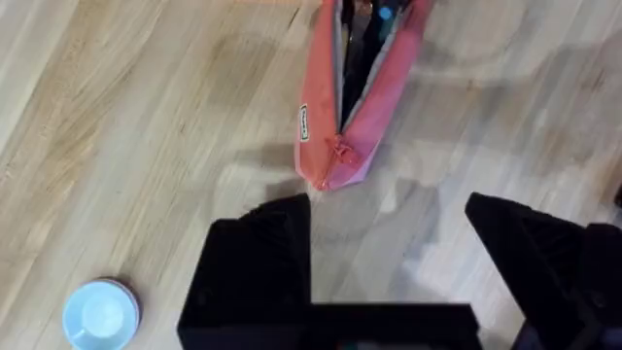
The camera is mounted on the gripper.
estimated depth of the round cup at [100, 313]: 0.386 m
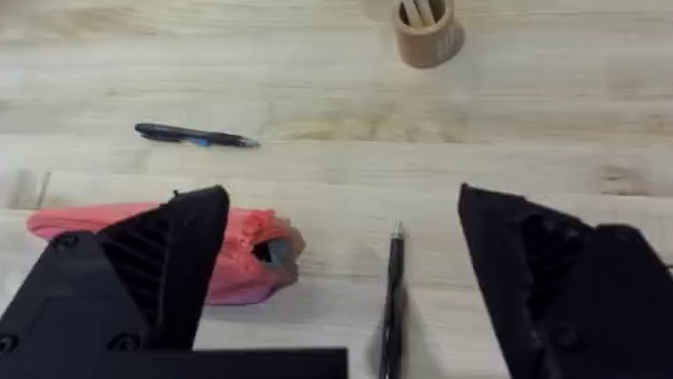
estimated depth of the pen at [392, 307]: 0.431 m
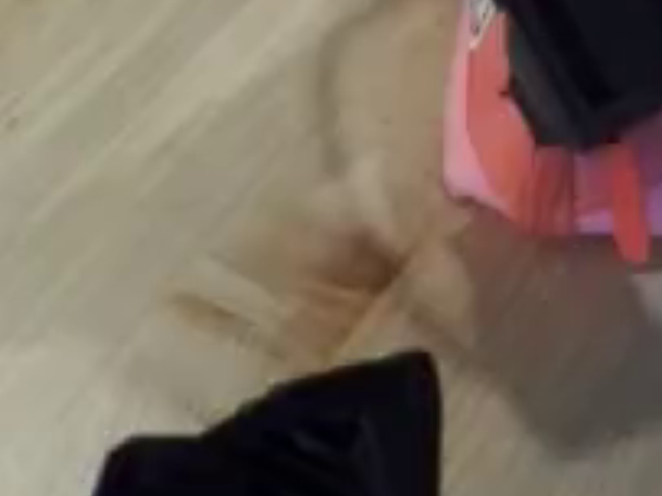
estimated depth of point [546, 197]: 0.299 m
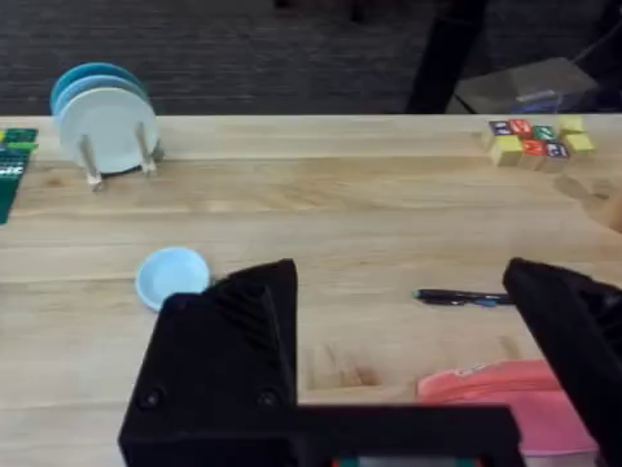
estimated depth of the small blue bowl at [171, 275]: 0.526 m
